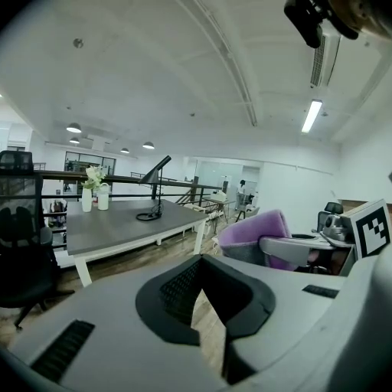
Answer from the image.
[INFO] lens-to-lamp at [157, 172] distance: 84 cm
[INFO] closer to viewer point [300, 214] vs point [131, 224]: point [131, 224]
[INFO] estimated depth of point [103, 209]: 79 cm
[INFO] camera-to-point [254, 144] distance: 346 cm
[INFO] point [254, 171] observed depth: 520 cm
